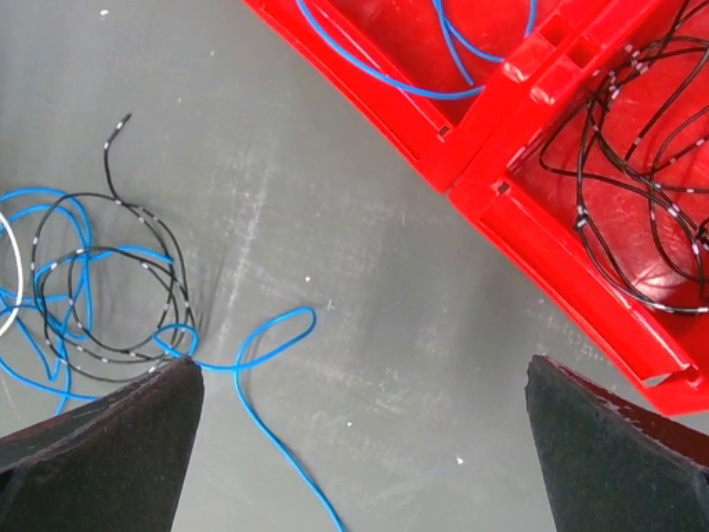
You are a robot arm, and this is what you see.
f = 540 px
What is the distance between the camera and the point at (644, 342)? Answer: 7.3 inches
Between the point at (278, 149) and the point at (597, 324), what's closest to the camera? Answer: the point at (597, 324)
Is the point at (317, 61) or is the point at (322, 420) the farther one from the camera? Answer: the point at (322, 420)
